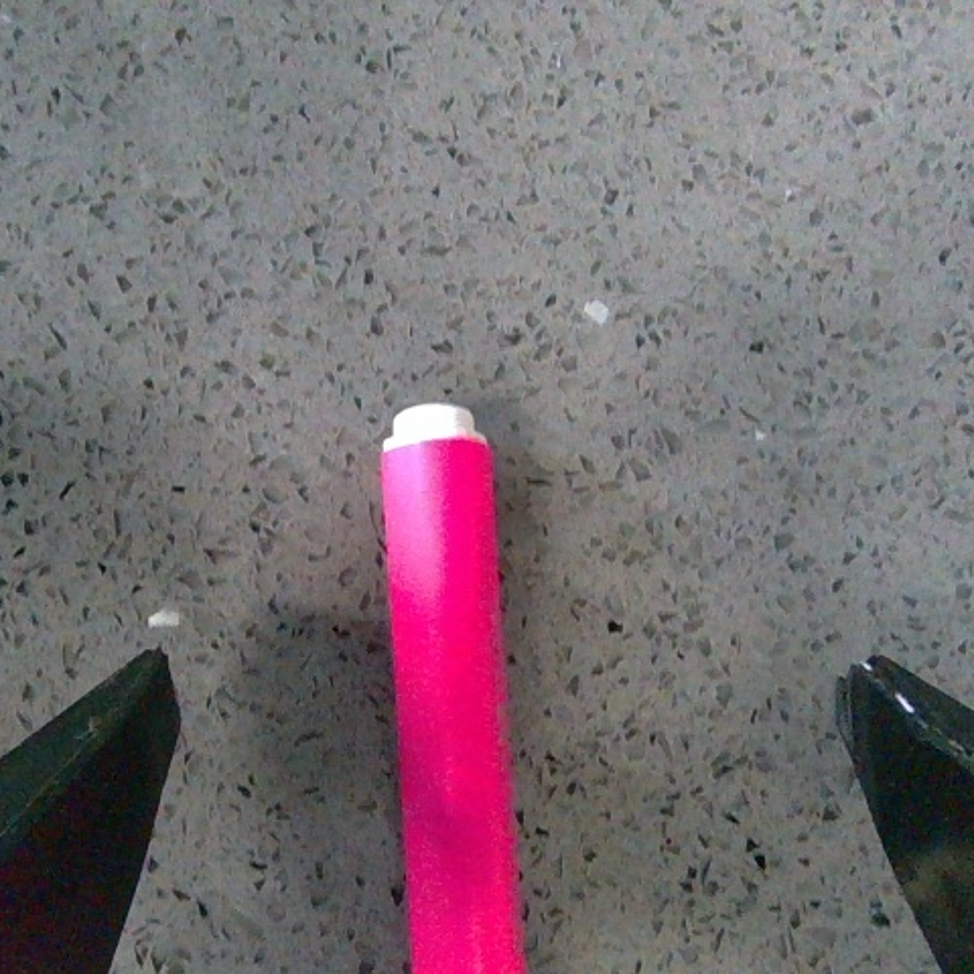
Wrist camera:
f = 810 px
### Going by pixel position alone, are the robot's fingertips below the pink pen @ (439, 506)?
yes

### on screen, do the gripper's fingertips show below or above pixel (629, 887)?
above

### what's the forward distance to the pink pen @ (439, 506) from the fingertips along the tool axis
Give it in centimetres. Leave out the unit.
1.6

